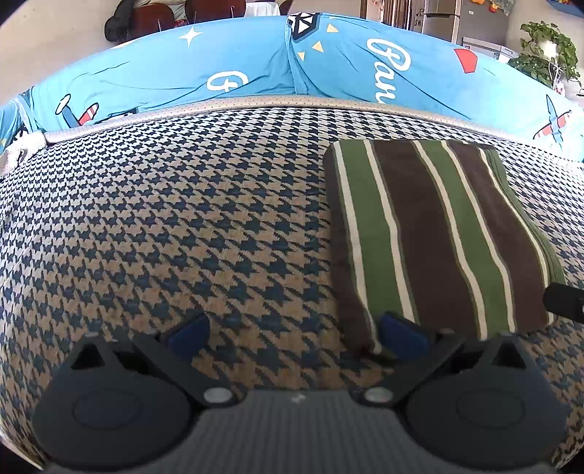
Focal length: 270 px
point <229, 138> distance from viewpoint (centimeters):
32.2
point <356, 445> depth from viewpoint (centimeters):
4.4
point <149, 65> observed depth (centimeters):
37.5
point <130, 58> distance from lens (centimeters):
36.1
